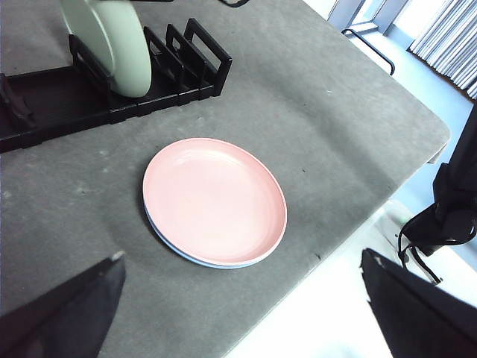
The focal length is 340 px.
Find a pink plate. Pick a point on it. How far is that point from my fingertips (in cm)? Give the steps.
Where the fingertips would meet: at (246, 260), depth ~ 12.3 cm
Pink plate: at (214, 201), depth ~ 48.1 cm
Forward = object depth - fingertip depth = 48.1 - 12.3 = 35.8 cm
Right of the fingertips ~ -4.4 cm
Down from the fingertips ~ 0.1 cm
Total distance = sqrt(forward**2 + right**2 + down**2) = sqrt(35.8**2 + (-4.4)**2 + 0.1**2) = 36.1 cm
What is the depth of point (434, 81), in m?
3.146
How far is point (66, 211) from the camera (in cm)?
40.5
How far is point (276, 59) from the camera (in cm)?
78.7
